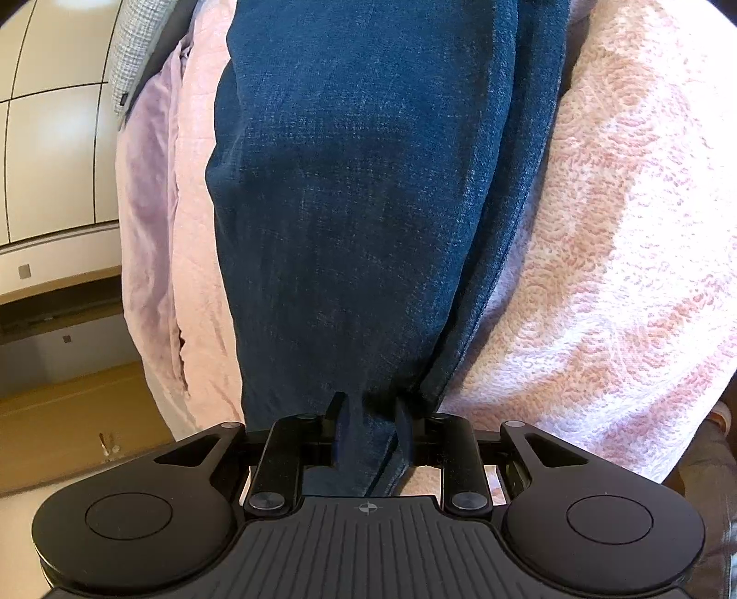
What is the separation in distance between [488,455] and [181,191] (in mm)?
602

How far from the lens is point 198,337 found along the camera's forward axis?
1.848 ft

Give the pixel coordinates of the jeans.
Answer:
[359, 207]

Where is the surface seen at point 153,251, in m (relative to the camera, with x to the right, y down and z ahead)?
(-0.405, -0.141, 0.572)

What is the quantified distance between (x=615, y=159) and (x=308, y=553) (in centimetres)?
13.3

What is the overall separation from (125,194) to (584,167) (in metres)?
0.735

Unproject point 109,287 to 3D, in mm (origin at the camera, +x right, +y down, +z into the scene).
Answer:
(-2168, -311, 2376)

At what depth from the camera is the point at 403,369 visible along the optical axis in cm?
13.7

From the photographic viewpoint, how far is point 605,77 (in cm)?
7.3

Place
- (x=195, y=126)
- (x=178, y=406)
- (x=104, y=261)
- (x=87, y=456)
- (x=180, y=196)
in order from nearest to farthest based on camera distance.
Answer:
(x=195, y=126), (x=180, y=196), (x=178, y=406), (x=87, y=456), (x=104, y=261)

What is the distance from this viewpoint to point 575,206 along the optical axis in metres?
0.097

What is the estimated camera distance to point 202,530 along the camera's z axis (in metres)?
0.047

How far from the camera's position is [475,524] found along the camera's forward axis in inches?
2.01

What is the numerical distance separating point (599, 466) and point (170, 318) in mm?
731

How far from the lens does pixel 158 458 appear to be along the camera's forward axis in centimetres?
6.7

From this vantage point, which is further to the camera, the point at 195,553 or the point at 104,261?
the point at 104,261

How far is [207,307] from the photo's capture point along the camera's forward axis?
1.645ft

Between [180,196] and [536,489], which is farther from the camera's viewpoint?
[180,196]
